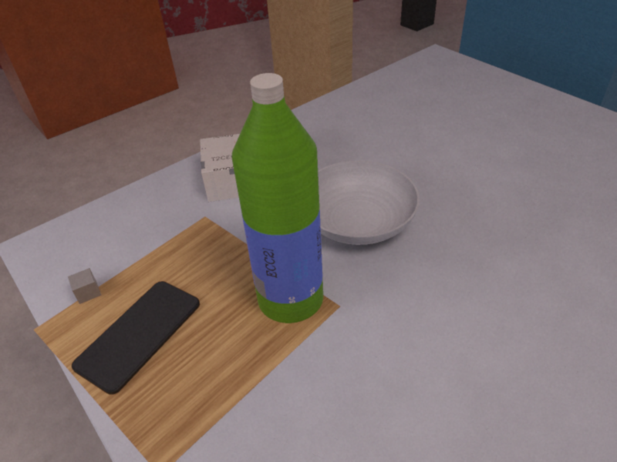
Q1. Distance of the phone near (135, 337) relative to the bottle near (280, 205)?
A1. 10.7 inches

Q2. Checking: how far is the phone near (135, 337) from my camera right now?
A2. 25.3 inches

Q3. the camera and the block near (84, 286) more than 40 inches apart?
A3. nope

